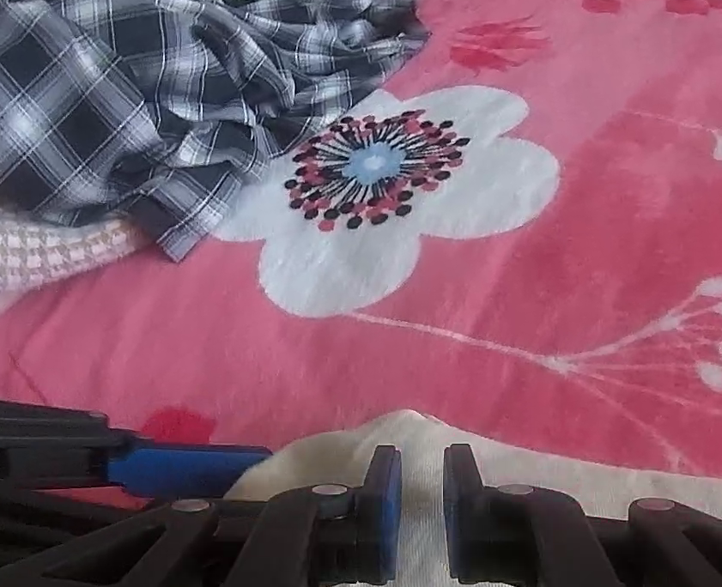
Point (457, 316) appears at a camera distance of 11.8 inches.
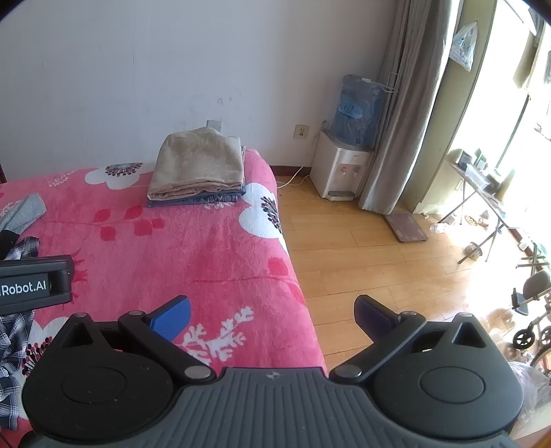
Point (254, 360) appears at a camera distance of 13.3 inches.
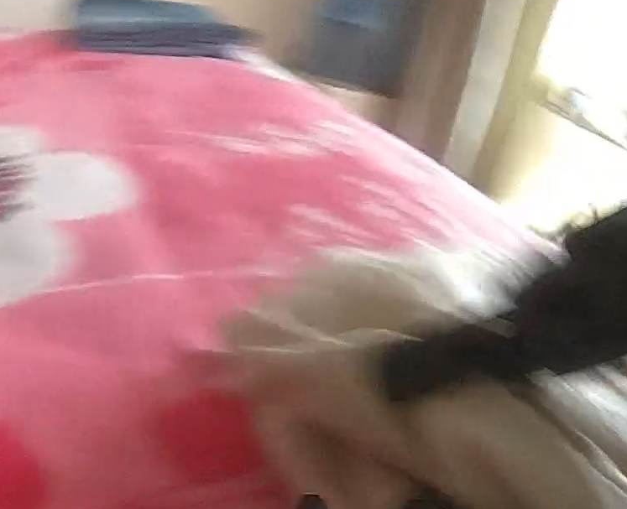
Point (76, 70) appears at a camera distance of 24.4 inches.
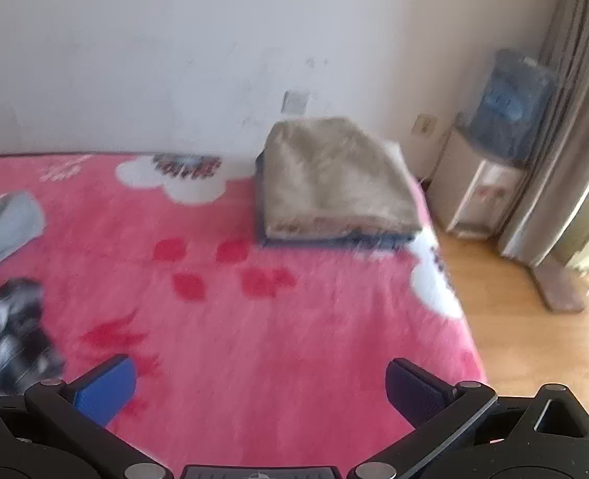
Point (22, 289) appears at a camera distance of 14.1 inches.
